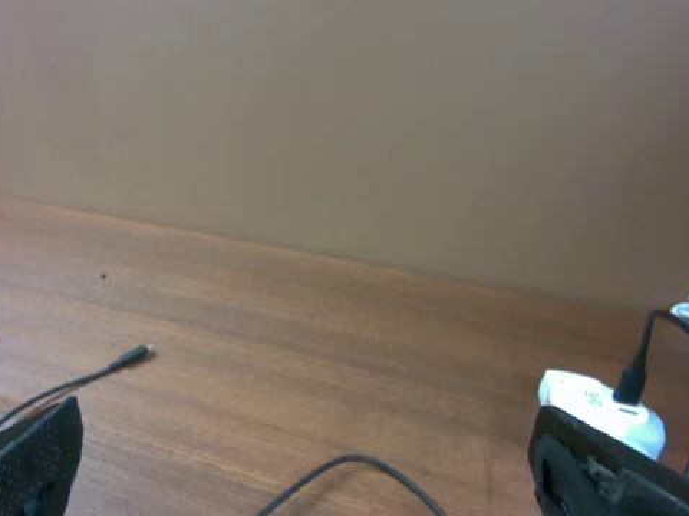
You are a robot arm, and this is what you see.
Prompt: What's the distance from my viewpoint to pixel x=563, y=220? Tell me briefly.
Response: In camera coordinates, pixel x=563, y=220 has a depth of 58 centimetres.

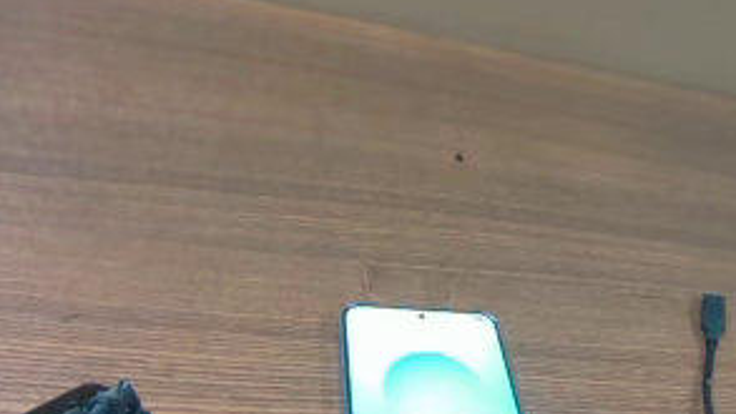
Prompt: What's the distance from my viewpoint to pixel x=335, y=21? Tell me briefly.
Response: In camera coordinates, pixel x=335, y=21 has a depth of 60 centimetres.

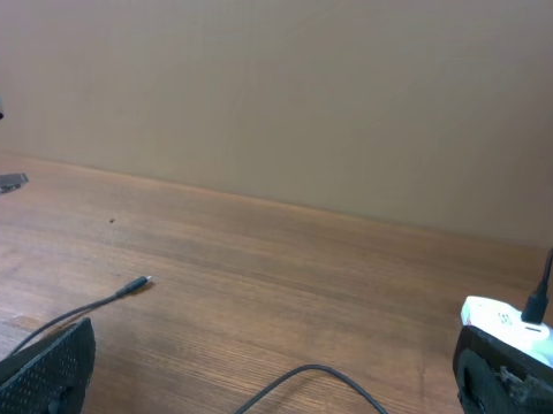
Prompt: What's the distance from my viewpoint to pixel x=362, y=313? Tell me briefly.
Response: In camera coordinates, pixel x=362, y=313 has a depth of 40 centimetres.

